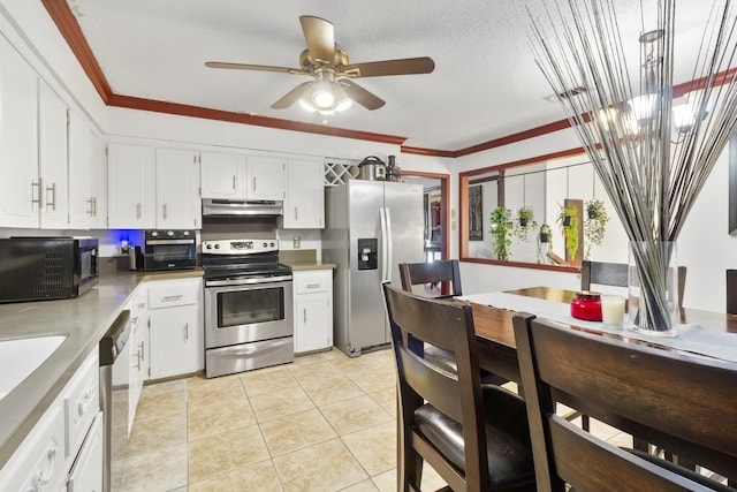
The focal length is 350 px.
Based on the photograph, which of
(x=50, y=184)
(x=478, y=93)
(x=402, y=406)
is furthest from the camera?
(x=478, y=93)

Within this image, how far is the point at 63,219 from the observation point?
2.00m

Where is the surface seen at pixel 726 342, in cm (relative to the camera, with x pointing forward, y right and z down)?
(111, 114, 31)

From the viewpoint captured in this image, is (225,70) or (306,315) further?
(306,315)

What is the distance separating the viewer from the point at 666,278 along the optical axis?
1130 mm

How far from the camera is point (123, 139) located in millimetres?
2977

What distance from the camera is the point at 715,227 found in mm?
2592

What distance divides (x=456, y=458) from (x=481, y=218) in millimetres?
5401

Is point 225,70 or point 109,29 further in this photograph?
point 225,70

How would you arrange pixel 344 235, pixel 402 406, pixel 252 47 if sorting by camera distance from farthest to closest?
1. pixel 344 235
2. pixel 252 47
3. pixel 402 406

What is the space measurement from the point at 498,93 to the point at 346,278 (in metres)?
2.16

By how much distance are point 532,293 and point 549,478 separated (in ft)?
4.97

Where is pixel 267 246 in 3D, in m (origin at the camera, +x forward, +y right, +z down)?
(3.63, -1.05, 0.00)

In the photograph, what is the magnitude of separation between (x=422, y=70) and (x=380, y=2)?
40 centimetres

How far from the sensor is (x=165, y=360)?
288cm

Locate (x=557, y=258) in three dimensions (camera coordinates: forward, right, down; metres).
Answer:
(4.77, 2.60, 0.17)

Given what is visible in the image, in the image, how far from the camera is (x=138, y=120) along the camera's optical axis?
304 centimetres

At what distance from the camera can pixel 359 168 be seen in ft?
12.6

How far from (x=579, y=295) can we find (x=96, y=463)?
197 cm

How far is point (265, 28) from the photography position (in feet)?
6.59

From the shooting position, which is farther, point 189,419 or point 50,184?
point 189,419

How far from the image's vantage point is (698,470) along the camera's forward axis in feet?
5.49

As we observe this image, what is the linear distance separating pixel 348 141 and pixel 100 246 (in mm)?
2608
